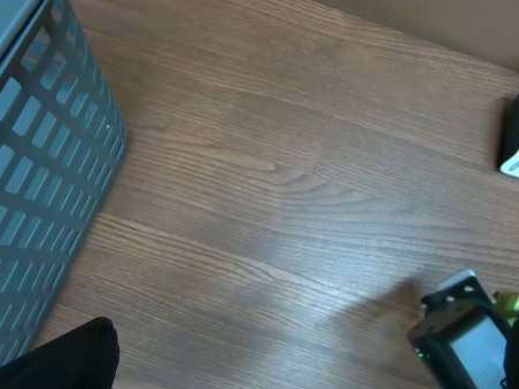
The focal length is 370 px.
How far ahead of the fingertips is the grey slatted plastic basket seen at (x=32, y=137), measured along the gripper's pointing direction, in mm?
About 179 mm
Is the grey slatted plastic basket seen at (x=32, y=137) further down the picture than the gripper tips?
No
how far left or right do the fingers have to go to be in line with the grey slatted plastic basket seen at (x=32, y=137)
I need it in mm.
Left by 188 mm
